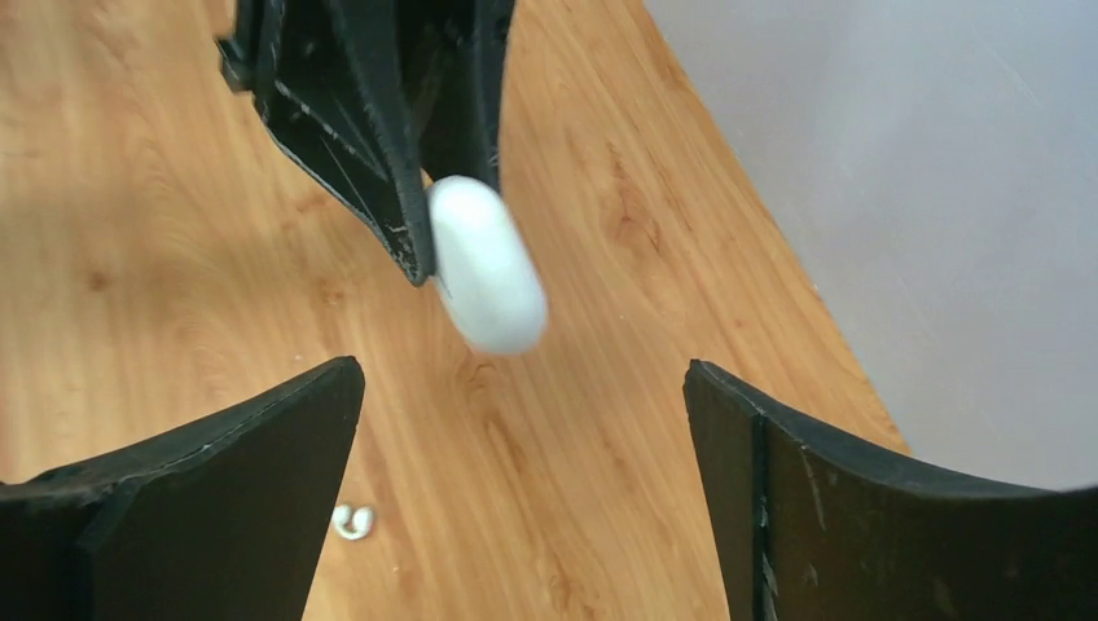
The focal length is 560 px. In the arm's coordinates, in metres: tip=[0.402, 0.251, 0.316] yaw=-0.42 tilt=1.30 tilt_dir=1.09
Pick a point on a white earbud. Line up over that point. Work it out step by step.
White earbud: pixel (486, 274)
Spot straight below the gripper: (450, 489)
Gap right in the image ≈ -0.009 m, after correcting for the viewing angle (in raw pixels, the point is right of the landing spot)
Gap up in the image ≈ 0.041 m
Image right, in the arm's axes = (cos(yaw), sin(yaw)) = (cos(-0.42), sin(-0.42)) = (0.913, -0.408)
Image up, in the arm's axes = (-sin(yaw), cos(yaw)) = (0.408, 0.913)
Move = gap right × image right + gap up × image up = -0.009 × (0.913, -0.408) + 0.041 × (0.408, 0.913) = (0.009, 0.041) m
Target = tip + move = (0.402, 0.251) + (0.009, 0.041) = (0.411, 0.292) m
Length of the move = √(0.009² + 0.041²) = 0.042 m
Already lined up (within 0.02 m)? 0.042 ≥ 0.02, so no
